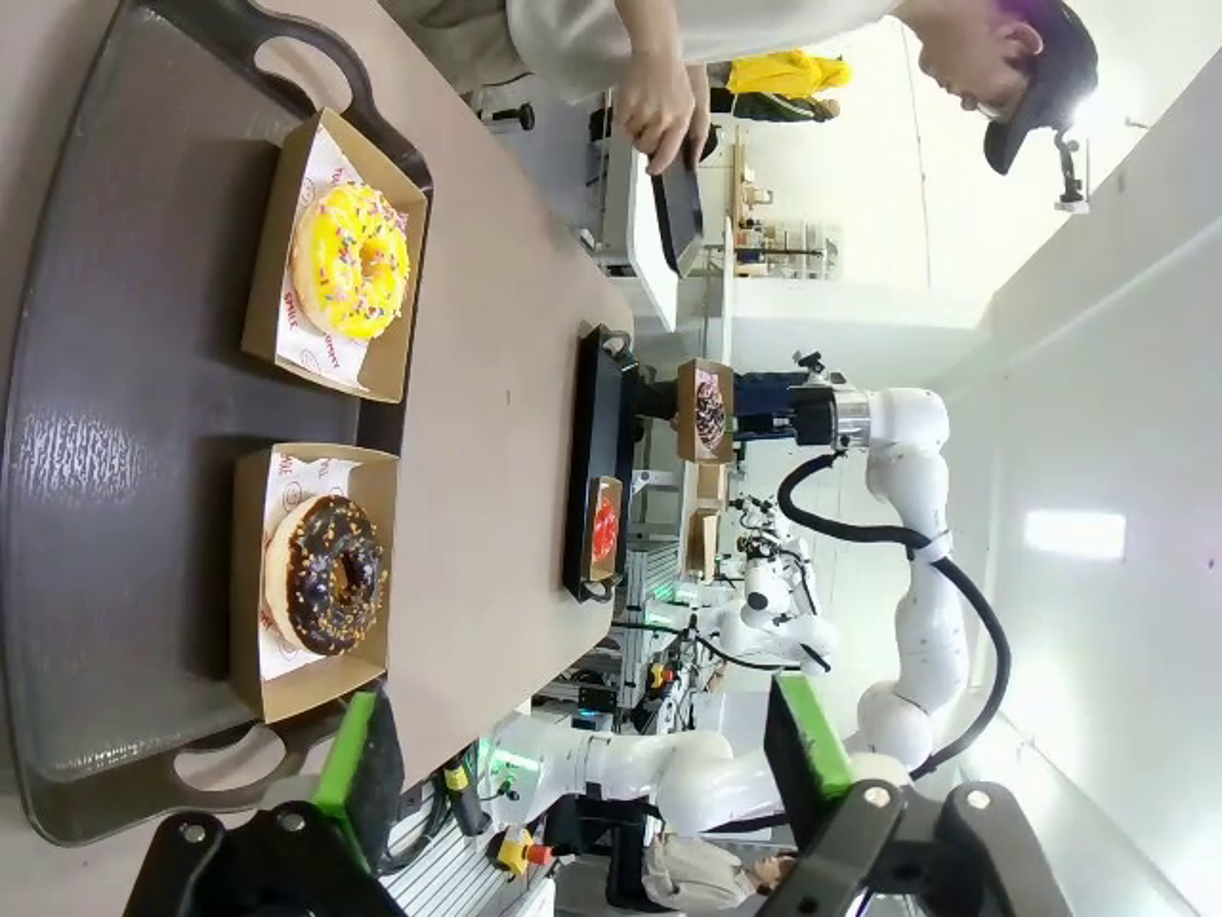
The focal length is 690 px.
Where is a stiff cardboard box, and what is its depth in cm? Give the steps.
Pixel: (694, 449)
Edges: (706, 362), (706, 463)
Size in pixels = 463 - 362 = 101 px
True size ≈ 14.7 cm
Distance = focal length · true size / size in pixels = 690 · 14.7 / 101 = 100.4 cm
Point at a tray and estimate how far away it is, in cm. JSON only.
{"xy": [138, 400], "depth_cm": 26.7}
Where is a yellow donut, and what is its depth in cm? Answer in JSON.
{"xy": [350, 266], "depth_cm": 36.0}
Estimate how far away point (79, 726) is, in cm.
23.0
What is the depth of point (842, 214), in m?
4.35
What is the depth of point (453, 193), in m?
0.57
